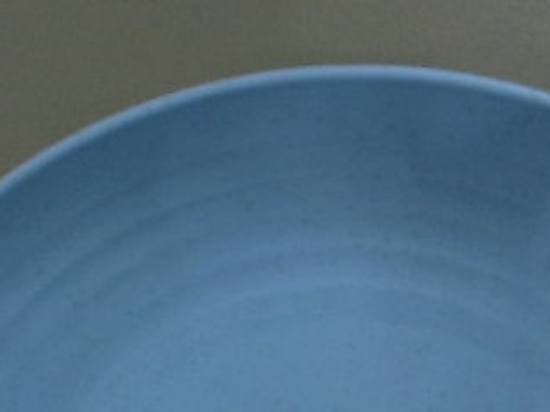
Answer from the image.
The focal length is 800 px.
The spot at pixel 25,70 is more remote from the camera than the spot at pixel 35,295 by 2.4 cm.
The spot at pixel 173,231 is at a depth of 16.3 cm.
The spot at pixel 377,404 has a depth from the camera of 16.3 cm.
The z-distance from the camera to the spot at pixel 102,357 is 16.5 cm.
